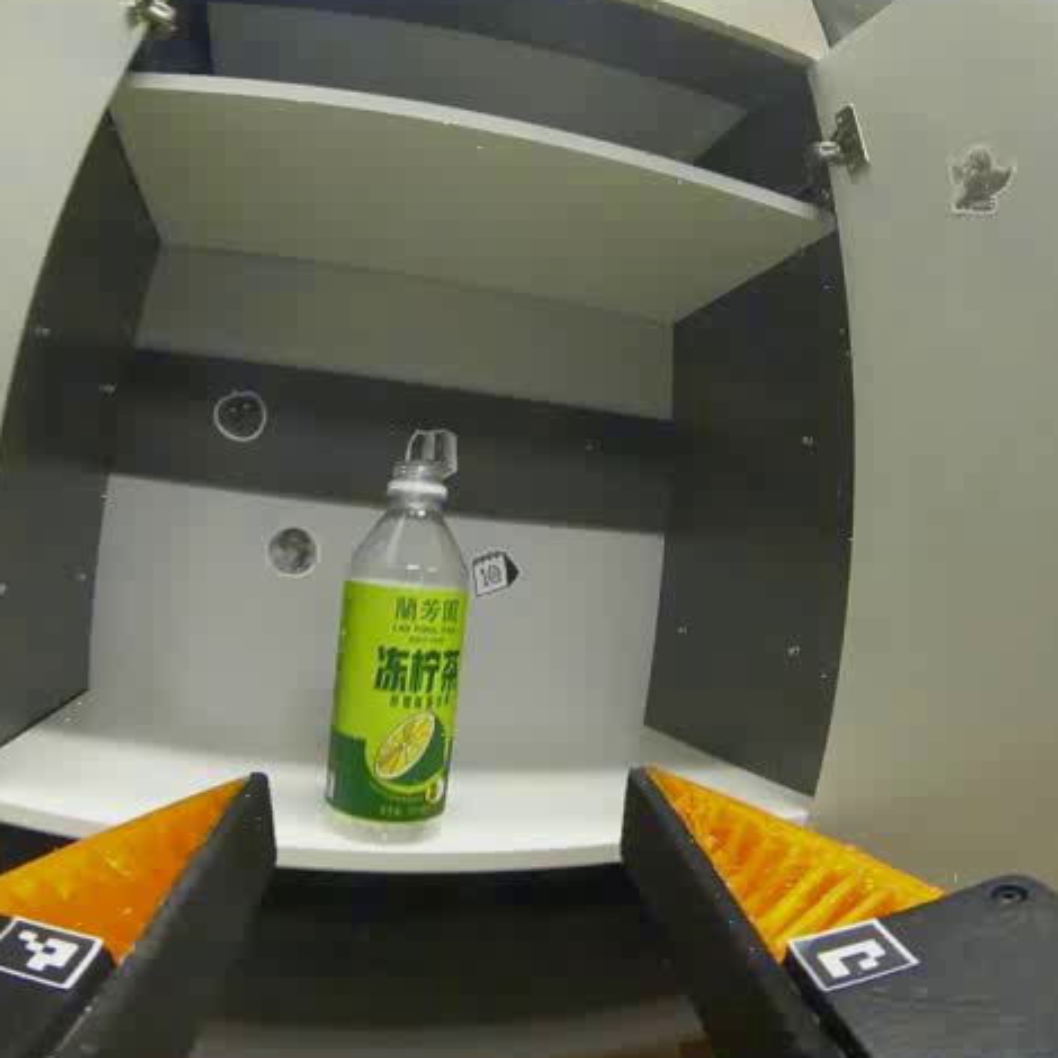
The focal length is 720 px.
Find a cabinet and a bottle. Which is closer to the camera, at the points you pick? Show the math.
Cabinet: pixel (460, 185), depth ≈ 44.0 cm
Bottle: pixel (397, 647), depth ≈ 30.8 cm
Depths: 30.8 < 44.0
Closer to the camera: bottle
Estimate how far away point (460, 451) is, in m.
0.581
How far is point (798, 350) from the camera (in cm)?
44.7
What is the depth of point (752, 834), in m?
0.112
